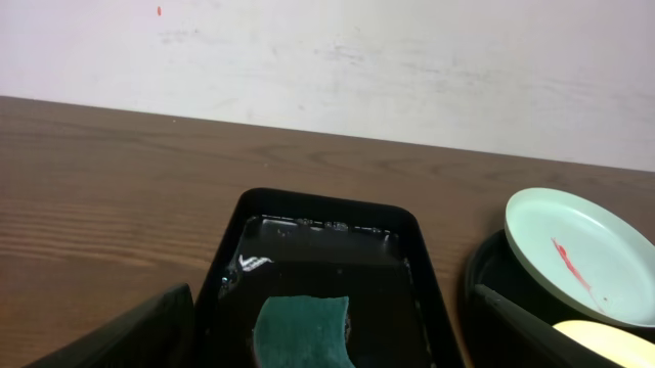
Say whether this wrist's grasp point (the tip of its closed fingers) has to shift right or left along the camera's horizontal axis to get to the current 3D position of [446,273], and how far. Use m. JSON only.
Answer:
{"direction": "right", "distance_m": 0.122}

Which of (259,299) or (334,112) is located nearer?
(259,299)

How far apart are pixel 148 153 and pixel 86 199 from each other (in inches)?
4.42

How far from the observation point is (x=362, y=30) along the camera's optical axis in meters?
0.51

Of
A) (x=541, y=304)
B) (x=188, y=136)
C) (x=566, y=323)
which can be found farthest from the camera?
(x=188, y=136)

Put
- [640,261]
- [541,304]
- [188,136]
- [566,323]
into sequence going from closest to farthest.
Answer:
[566,323] → [541,304] → [640,261] → [188,136]

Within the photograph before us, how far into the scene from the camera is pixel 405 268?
1.096 feet

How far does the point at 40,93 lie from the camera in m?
0.52

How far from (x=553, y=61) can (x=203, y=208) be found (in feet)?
1.97

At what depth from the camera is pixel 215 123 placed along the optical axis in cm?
55.6

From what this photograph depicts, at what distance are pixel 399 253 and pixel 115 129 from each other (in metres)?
0.44

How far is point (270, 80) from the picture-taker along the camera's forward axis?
0.53 metres

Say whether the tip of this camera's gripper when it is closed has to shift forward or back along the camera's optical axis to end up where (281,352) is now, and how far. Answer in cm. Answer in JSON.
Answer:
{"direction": "forward", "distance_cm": 14.4}

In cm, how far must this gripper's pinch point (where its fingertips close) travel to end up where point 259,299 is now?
20.0

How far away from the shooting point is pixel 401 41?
0.52m

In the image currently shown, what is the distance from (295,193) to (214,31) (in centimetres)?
30.7

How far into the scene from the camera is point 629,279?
360 millimetres

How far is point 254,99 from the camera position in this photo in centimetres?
54.8

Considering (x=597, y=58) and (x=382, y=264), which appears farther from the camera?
(x=597, y=58)

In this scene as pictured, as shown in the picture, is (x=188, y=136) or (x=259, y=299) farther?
(x=188, y=136)

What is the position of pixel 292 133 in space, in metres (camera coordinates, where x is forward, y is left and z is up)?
(0.570, 0.065, 0.088)

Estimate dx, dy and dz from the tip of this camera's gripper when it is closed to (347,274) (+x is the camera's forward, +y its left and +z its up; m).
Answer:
(0.220, -0.017, -0.051)

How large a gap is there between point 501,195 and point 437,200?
0.398 ft

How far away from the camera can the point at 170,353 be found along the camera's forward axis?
0.08m

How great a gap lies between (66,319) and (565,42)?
0.73 meters

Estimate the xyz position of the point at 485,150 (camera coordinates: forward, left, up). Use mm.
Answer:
(642, -301, 66)

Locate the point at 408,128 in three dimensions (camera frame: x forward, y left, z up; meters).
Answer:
(0.602, -0.142, 0.103)
